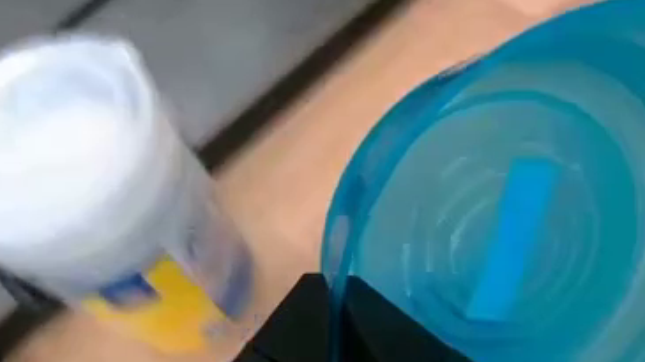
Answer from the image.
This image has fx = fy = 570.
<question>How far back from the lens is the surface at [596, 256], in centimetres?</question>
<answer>14.8 centimetres</answer>
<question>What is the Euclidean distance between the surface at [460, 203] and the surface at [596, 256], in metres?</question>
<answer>0.039 metres</answer>
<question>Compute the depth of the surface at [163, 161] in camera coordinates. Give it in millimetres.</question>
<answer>228 millimetres</answer>
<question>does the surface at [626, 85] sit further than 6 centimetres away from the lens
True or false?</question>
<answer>True</answer>
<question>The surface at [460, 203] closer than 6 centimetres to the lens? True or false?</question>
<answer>False</answer>
